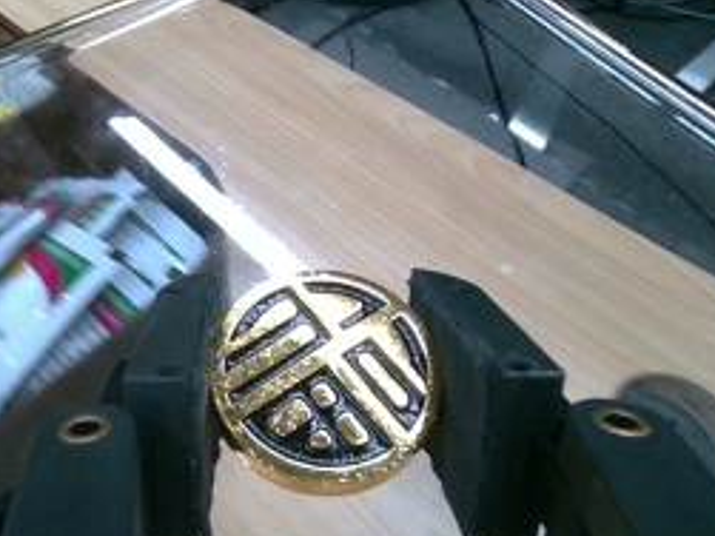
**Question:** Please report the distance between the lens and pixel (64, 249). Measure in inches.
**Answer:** 8.7

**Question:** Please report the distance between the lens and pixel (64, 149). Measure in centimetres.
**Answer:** 28.3

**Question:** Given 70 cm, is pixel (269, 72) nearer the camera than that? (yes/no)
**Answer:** yes

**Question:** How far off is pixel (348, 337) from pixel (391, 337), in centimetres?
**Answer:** 0.6

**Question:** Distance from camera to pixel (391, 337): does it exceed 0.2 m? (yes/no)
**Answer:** no

